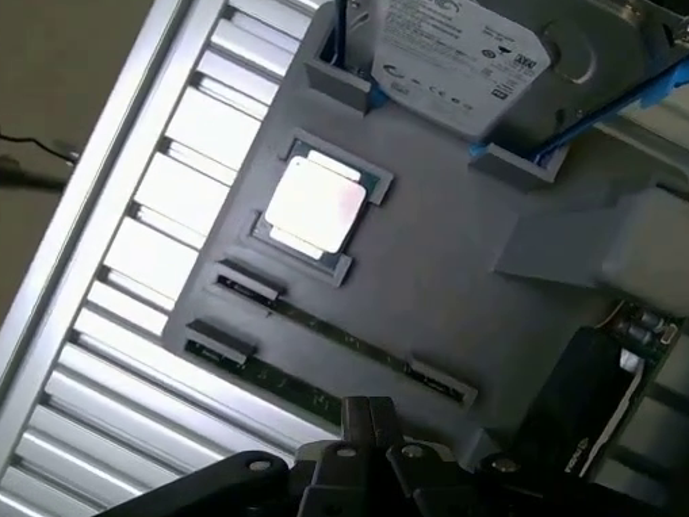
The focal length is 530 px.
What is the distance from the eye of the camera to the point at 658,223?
14.6cm

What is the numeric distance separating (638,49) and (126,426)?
29.1 centimetres

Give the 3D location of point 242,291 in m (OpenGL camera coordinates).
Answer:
(-0.050, -0.017, -0.262)

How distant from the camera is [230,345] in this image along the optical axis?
0.266 meters

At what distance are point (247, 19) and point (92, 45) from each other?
0.936m

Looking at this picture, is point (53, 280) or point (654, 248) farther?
point (53, 280)

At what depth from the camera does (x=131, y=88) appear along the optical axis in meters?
0.287

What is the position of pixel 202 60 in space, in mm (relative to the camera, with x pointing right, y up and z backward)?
(-78, 108, -290)

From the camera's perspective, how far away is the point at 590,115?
0.646 feet

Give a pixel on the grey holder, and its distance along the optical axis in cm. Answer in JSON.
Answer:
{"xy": [435, 294], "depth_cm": 28.5}

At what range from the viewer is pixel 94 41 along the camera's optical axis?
105.5cm

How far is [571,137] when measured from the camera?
0.224m

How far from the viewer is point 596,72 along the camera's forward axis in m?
0.169

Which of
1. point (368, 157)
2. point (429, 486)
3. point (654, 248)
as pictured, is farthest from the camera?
point (368, 157)

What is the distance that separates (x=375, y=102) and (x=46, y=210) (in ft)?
3.172

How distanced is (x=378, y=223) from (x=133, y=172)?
13.8 cm

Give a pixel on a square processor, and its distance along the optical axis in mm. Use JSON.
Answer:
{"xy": [314, 202], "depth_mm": 270}

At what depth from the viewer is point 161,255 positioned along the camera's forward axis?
290 millimetres

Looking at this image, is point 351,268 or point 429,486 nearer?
point 429,486
